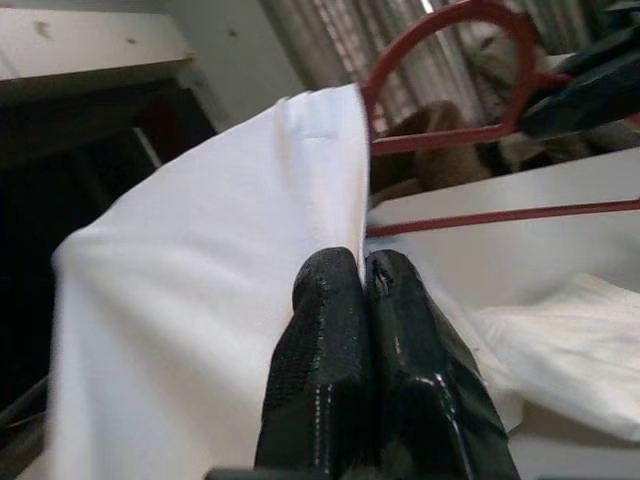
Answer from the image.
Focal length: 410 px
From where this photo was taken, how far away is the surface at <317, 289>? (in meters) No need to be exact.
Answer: 0.07 m
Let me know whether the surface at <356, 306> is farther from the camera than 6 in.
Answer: No
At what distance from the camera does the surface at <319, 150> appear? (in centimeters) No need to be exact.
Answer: 13 cm
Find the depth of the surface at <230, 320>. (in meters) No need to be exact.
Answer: 0.12 m
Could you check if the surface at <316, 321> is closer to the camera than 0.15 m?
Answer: Yes
